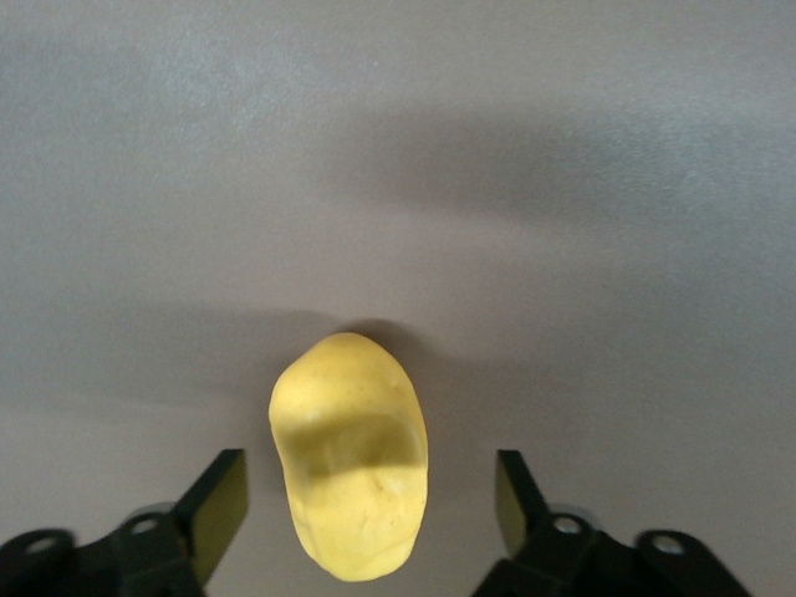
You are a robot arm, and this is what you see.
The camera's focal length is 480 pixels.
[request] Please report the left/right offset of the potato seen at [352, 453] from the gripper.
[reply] 0.2 in to the left
